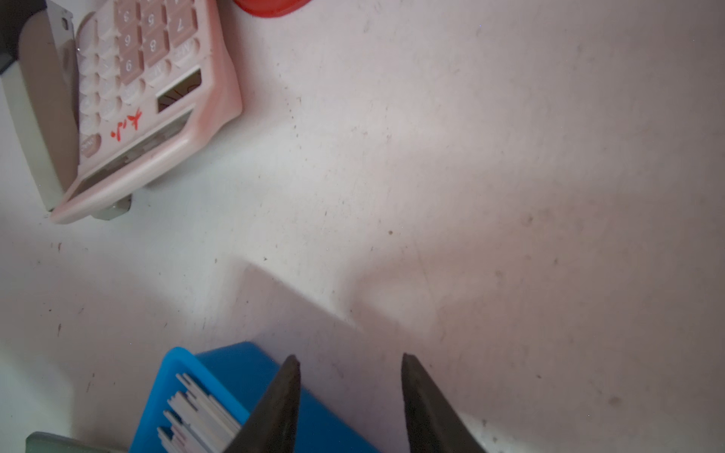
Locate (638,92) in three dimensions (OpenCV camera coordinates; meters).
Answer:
(0.100, -0.043, 0.087)

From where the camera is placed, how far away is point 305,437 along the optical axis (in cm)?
10.3

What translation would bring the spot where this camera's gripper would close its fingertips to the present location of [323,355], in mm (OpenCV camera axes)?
(-11, 10, 31)

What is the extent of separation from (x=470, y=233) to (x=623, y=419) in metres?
0.075

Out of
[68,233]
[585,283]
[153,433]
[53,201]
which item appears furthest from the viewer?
[68,233]

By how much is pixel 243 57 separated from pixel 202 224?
0.096 meters

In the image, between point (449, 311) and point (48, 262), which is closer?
point (449, 311)

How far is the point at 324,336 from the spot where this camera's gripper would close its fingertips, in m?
0.033

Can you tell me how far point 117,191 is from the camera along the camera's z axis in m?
0.122

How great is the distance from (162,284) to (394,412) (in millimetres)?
158

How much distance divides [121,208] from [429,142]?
0.678 ft

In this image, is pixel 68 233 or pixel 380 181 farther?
pixel 68 233

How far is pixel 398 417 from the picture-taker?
11.2cm

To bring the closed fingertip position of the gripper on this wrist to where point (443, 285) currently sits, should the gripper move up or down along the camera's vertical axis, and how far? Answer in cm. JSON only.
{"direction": "up", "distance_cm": 2.7}

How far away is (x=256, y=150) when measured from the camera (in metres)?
0.142

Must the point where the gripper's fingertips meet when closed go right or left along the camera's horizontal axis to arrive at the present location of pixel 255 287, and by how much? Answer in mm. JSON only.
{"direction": "left", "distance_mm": 50}

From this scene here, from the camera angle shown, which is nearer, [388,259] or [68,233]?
[388,259]

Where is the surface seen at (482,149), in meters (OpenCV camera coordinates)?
(0.055, -0.029, 0.103)

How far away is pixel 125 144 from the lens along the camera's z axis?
5.58 inches

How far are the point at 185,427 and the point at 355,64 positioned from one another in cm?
16.8

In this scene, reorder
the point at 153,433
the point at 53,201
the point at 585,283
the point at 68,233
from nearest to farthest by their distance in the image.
the point at 585,283 → the point at 153,433 → the point at 53,201 → the point at 68,233

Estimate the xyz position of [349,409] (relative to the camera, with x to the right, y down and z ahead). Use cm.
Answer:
(0.1, 8.1, 12.0)

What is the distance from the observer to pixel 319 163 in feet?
0.418

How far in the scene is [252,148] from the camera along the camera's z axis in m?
0.143

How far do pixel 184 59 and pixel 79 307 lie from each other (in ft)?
0.662

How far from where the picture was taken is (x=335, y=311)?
12.4 centimetres

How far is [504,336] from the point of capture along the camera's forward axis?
0.324ft
